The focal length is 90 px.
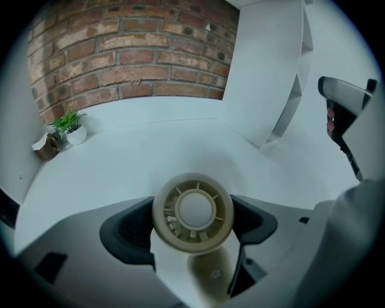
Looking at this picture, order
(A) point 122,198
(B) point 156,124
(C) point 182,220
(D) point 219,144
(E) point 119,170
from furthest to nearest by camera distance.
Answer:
(B) point 156,124
(D) point 219,144
(E) point 119,170
(A) point 122,198
(C) point 182,220

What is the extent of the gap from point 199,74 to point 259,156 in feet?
1.302

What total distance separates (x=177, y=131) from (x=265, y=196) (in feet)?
0.913

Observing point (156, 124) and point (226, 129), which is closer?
point (156, 124)

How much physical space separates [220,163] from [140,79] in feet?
1.237

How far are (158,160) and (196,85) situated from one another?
1.203 feet

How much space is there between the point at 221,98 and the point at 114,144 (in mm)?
527

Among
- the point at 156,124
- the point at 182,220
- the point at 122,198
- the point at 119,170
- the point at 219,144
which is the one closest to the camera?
the point at 182,220

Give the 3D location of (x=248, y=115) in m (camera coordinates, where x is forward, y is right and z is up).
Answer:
(0.270, 0.193, 0.127)

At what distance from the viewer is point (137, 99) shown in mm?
224

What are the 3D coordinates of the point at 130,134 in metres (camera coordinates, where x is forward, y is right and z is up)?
(0.224, -0.174, 0.050)

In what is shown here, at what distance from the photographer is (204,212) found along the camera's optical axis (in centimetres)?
7.7

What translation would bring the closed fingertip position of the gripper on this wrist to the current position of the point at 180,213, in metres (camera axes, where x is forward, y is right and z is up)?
(-0.038, -0.019, -0.001)

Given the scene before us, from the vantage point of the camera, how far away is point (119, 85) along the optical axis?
0.721 ft

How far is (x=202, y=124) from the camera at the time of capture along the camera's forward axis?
1.077 feet

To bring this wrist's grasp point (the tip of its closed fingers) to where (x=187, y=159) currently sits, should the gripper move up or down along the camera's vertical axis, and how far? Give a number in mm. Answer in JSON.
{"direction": "up", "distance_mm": 39}

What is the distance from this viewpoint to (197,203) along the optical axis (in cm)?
7.9

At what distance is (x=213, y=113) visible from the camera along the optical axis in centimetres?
37.9

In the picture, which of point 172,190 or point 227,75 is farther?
point 227,75

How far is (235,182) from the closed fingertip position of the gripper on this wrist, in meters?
0.102

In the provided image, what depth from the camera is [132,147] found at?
0.194m

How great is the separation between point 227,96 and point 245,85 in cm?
9.1

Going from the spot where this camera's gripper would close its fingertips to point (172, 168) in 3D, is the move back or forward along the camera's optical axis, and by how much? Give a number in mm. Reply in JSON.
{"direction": "forward", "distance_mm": 64}

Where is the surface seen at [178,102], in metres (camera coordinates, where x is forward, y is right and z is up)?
(0.288, -0.046, 0.174)

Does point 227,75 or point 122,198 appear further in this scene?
point 227,75

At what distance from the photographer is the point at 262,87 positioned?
196 mm

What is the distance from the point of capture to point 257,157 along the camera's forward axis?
0.782 feet
